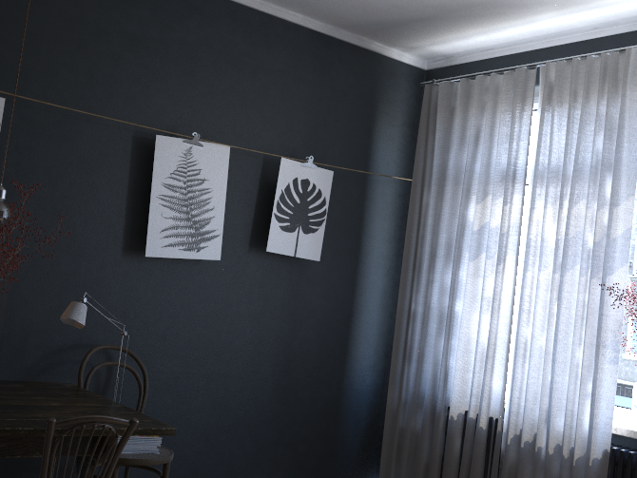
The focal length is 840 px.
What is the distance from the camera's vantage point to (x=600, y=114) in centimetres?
444

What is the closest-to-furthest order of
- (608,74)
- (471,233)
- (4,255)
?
(4,255) → (608,74) → (471,233)

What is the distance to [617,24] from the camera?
183 inches

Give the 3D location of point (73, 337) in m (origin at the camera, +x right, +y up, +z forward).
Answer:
(-1.27, -0.51, 4.37)

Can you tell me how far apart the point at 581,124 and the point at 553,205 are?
457mm

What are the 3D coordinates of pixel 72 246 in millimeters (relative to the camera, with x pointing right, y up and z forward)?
(-1271, -39, 4357)

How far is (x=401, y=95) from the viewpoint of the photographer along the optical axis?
18.8 feet

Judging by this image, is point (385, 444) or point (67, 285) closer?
point (67, 285)

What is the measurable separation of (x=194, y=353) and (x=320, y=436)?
1100 millimetres

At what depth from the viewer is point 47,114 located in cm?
426

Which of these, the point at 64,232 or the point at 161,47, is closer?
the point at 64,232

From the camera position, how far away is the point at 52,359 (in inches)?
170

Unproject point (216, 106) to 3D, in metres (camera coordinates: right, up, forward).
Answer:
(-0.59, 0.76, 4.85)

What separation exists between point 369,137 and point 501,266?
131cm

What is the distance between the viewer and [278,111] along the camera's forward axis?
511 centimetres

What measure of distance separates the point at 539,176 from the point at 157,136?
83.2 inches

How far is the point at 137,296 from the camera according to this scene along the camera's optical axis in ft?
15.0

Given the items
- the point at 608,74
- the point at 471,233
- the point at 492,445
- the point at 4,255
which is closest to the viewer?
the point at 4,255

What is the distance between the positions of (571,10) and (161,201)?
2449mm

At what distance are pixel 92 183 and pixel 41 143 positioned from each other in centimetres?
33

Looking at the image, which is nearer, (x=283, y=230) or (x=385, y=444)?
(x=283, y=230)

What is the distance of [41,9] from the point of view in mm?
4225

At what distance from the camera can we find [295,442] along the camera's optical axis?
525cm
